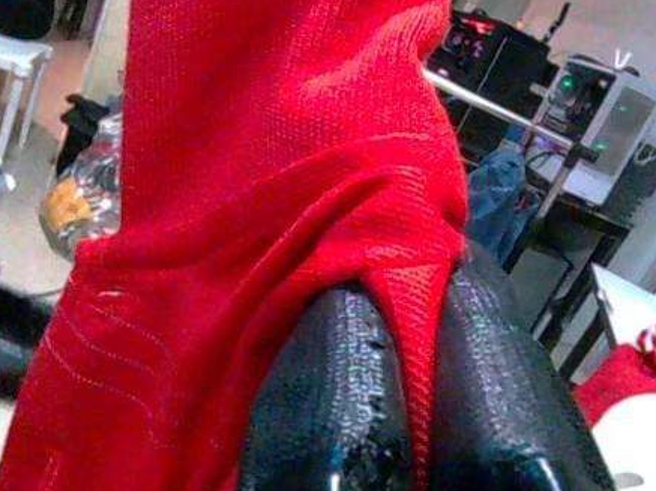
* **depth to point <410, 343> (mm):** 66
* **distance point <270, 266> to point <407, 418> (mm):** 31
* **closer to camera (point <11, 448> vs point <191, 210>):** point <191, 210>
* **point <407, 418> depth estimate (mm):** 61
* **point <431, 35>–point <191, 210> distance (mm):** 54
